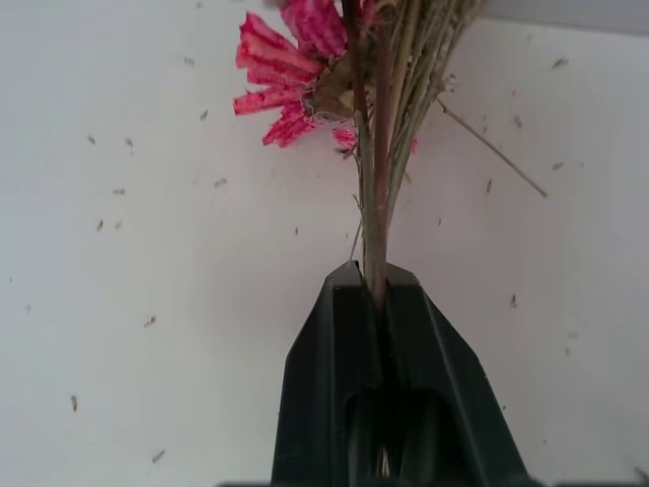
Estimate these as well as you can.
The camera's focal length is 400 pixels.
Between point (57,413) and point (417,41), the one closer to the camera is point (417,41).
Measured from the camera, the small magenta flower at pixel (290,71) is 105 mm away.
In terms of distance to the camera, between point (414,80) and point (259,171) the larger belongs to point (259,171).
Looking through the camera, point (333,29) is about 93 mm away.
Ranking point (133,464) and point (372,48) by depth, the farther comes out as point (133,464).
